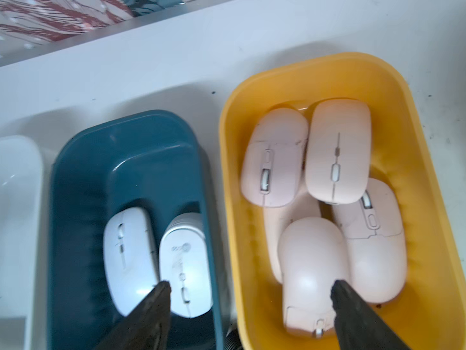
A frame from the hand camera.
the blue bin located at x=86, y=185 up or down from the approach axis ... Down.
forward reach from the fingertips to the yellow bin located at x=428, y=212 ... 0.07 m.
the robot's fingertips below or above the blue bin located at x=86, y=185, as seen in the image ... Below.
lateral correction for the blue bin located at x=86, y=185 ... Left.
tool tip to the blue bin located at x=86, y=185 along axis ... 0.15 m.
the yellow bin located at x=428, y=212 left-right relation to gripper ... Right.
